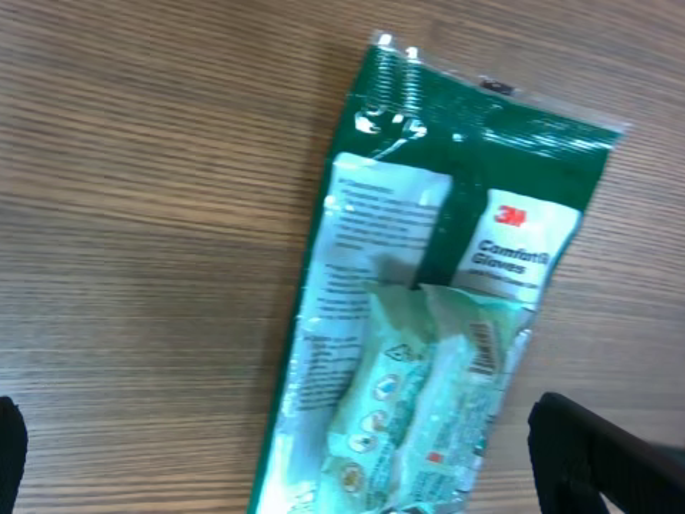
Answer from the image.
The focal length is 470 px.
Suppose the barcode gets nudged to the left in the picture; would it end up more centred?
yes
If a scanner bar swept this photo starting at its right side, which would it pass over sooner, the barcode or the pale green packet located at (367, 429)?
the barcode
In the camera view, which side of the package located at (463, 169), left or right, faces toward the gripper?
left
Suppose a hand presses on the camera-view left side of the package and shoves it sideways; will the package go away from the gripper or toward the gripper?
away from the gripper
